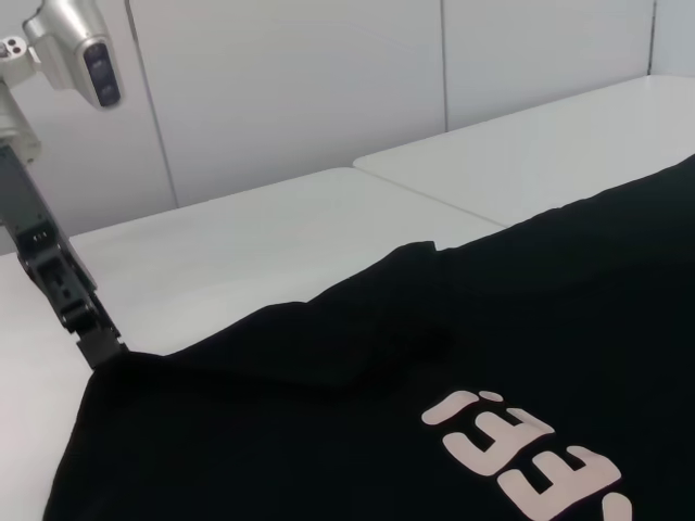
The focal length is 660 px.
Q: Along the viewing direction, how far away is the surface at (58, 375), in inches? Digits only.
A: 17.6
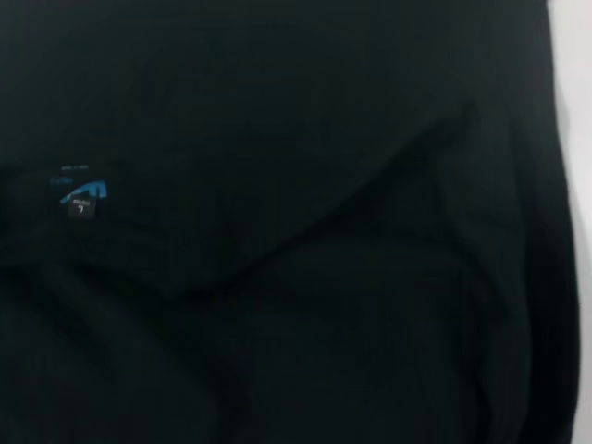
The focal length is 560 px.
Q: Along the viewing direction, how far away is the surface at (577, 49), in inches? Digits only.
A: 10.6
